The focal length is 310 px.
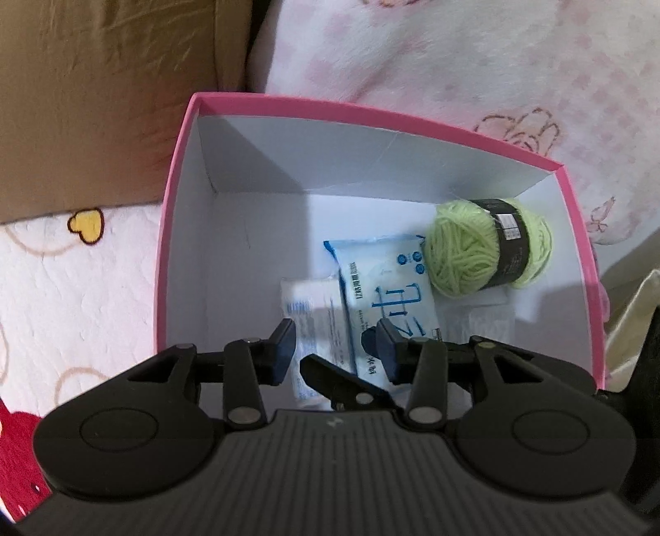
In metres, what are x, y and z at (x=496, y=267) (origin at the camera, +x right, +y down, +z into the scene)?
(0.115, 0.009, 0.197)

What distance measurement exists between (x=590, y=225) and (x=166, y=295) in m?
0.44

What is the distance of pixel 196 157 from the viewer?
0.15 m

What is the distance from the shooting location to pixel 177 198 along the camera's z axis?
0.12m

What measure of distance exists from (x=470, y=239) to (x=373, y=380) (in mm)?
118

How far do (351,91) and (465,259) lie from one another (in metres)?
0.13

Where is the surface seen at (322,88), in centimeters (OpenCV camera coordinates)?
(-0.6, -9.6, 16.1)

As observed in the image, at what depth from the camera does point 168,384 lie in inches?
2.61

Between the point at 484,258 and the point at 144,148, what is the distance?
0.753ft

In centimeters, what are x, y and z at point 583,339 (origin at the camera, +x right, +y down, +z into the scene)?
(20.0, 6.8, 18.0)

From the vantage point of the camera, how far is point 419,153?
0.20 metres

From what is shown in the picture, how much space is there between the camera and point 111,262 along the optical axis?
19.0 cm

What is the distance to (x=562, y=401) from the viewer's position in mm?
51

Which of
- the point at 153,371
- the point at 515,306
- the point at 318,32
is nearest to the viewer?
the point at 153,371

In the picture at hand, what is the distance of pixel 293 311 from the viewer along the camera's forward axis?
19.9cm

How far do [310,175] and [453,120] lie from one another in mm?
109

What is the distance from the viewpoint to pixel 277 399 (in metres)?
0.20

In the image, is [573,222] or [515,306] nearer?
[573,222]

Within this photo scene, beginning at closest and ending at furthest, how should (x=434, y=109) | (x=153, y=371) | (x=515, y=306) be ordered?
(x=153, y=371), (x=434, y=109), (x=515, y=306)

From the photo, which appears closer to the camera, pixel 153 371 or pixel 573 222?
pixel 153 371

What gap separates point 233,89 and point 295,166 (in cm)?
6.8

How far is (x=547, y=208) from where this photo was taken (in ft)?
0.73

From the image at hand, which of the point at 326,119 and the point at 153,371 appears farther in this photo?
the point at 326,119
